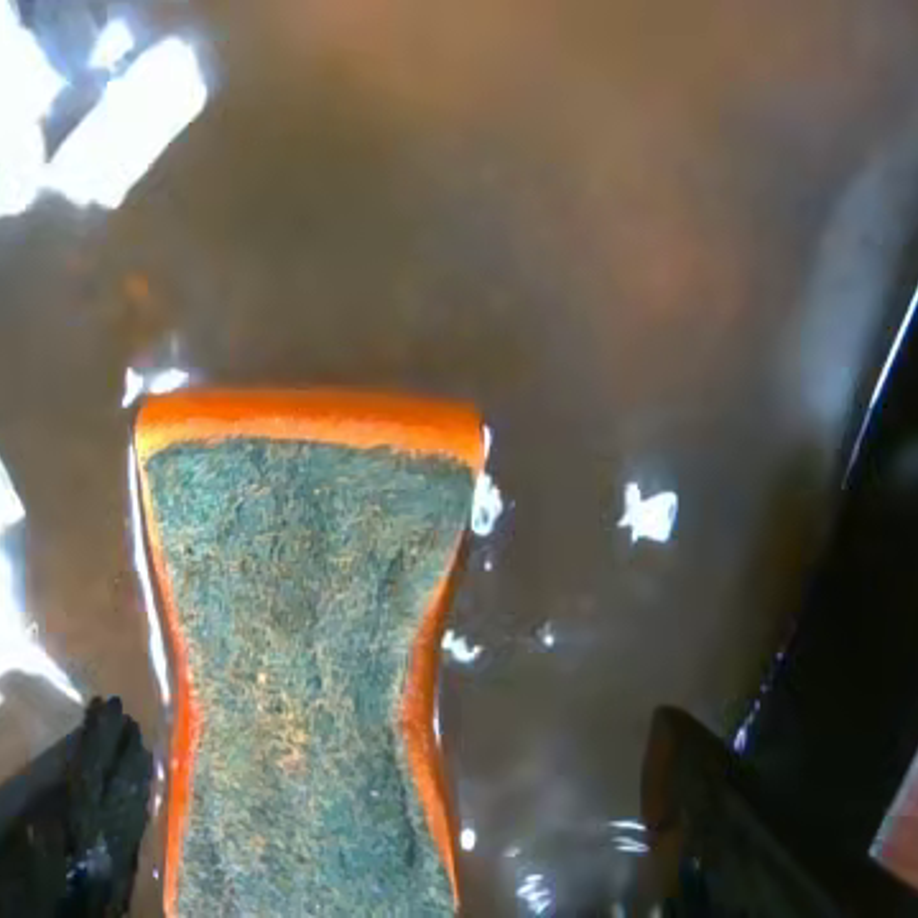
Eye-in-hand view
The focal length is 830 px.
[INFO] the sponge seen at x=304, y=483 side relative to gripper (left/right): Left.
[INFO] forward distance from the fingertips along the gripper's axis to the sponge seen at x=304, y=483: 31 millimetres.
